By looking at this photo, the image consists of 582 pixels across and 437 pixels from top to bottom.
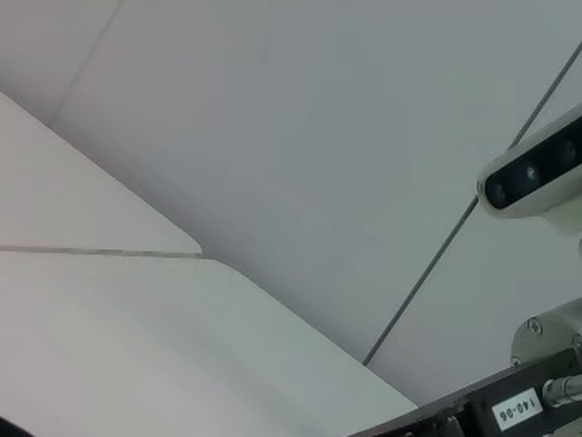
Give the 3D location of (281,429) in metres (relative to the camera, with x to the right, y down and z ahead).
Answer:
(-0.006, 0.132, 0.621)

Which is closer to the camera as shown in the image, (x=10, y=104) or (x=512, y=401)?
(x=512, y=401)

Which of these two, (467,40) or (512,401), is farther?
(467,40)

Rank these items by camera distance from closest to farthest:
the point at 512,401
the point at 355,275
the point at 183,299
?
1. the point at 512,401
2. the point at 183,299
3. the point at 355,275

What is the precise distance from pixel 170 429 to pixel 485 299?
1.311 ft

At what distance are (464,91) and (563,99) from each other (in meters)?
0.085

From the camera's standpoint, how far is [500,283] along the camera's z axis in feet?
2.789

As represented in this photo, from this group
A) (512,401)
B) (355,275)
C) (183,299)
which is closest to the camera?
(512,401)

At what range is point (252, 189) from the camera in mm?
930

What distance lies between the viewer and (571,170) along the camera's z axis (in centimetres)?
41.9

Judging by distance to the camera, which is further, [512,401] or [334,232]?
[334,232]

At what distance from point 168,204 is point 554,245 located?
0.361 m

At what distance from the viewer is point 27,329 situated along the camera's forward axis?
0.545 metres

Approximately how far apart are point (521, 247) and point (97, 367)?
0.424 meters

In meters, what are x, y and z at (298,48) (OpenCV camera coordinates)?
(0.007, -0.154, 0.916)

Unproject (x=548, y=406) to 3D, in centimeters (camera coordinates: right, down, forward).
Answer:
(10.3, 7.6, 39.5)

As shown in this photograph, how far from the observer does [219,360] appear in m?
0.668

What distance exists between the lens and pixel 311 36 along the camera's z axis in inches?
35.88

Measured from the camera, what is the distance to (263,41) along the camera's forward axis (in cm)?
92.7

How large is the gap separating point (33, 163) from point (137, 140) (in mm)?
150

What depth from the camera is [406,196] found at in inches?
34.62

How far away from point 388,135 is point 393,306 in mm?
152

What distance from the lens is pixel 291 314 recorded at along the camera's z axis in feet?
2.904
